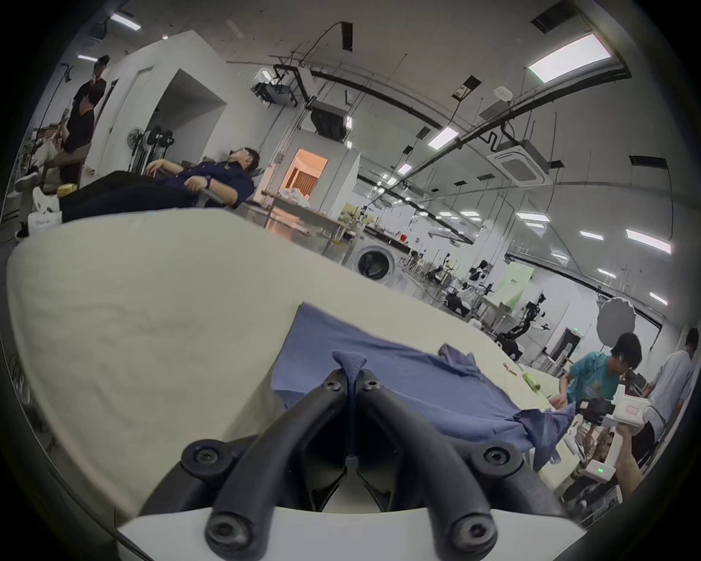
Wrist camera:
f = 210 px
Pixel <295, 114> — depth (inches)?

198.9

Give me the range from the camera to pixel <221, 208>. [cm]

106.5

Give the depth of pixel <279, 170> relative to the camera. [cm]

622.1

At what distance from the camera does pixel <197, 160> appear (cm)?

361.0

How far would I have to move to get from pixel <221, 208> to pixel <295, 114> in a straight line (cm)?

637.2

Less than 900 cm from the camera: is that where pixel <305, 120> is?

Yep

